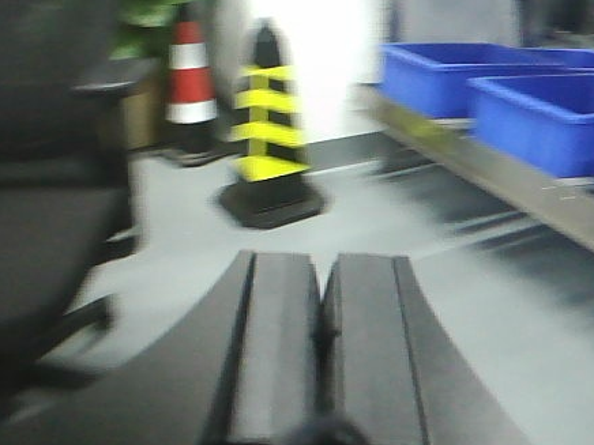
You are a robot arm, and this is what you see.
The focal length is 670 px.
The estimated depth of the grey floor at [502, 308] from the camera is 1709 mm.
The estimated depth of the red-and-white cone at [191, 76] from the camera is 2484 mm.
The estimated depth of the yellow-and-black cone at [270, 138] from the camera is 2076 mm.
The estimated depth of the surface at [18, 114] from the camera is 1279 mm.
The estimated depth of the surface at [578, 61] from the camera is 2197 mm.
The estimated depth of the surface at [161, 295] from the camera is 1787 mm.
